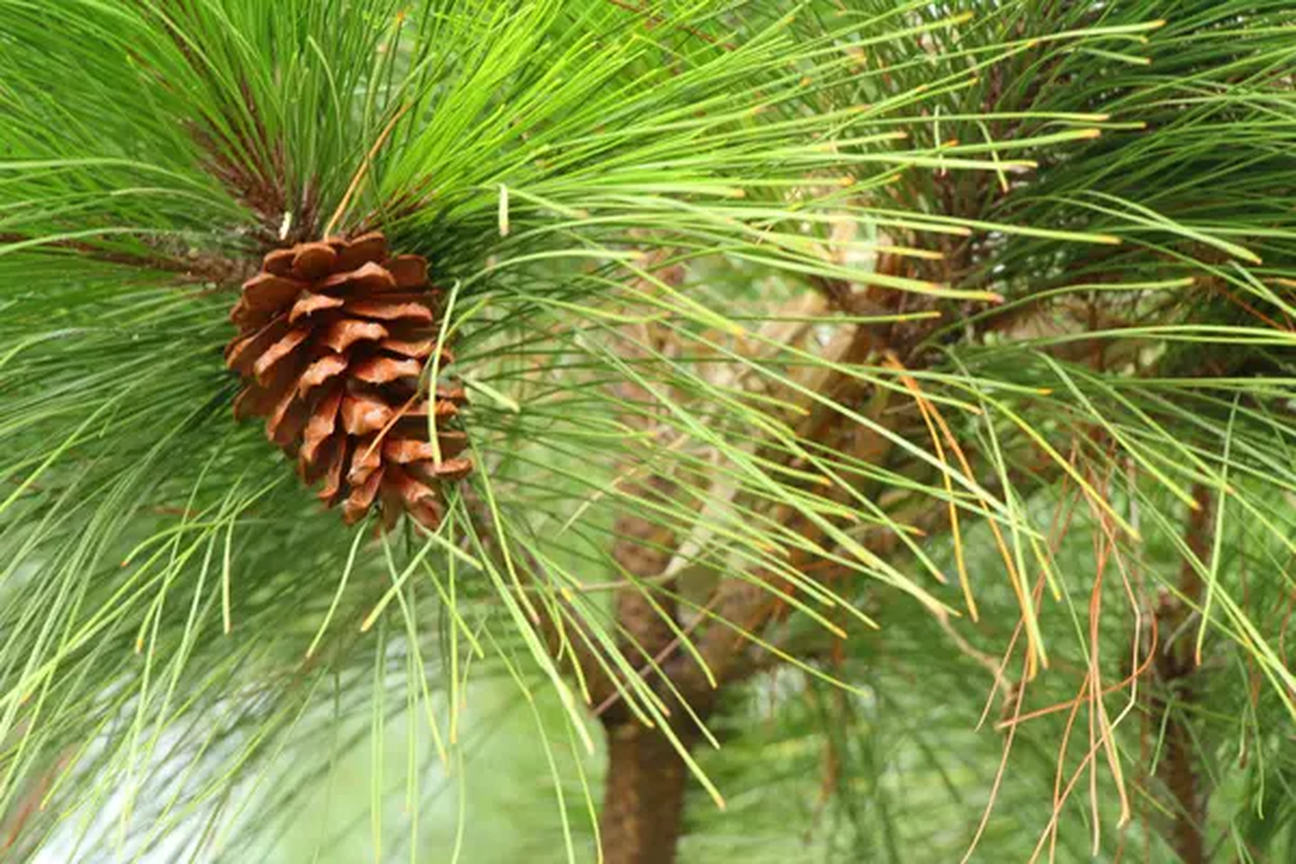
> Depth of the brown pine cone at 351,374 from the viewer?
77.3 cm
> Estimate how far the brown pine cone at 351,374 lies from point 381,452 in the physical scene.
2.4 cm
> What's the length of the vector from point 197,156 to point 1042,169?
26.9 cm
